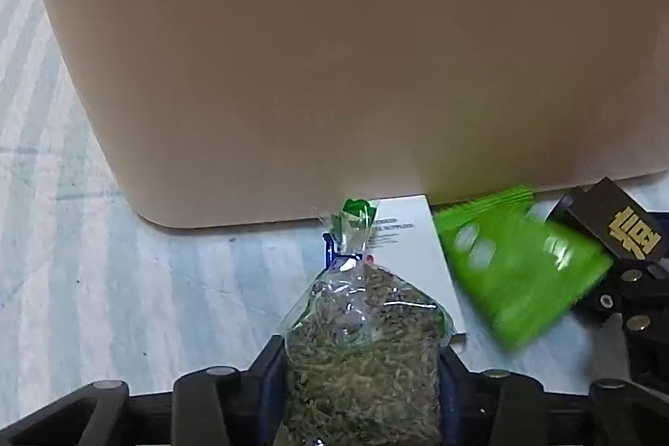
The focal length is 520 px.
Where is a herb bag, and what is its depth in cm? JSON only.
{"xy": [365, 337], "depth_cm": 13.1}
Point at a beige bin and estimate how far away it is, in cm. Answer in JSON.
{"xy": [307, 28], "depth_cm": 12.8}
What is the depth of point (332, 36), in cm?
13.1
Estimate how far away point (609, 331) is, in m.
0.18
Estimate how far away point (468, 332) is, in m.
0.17
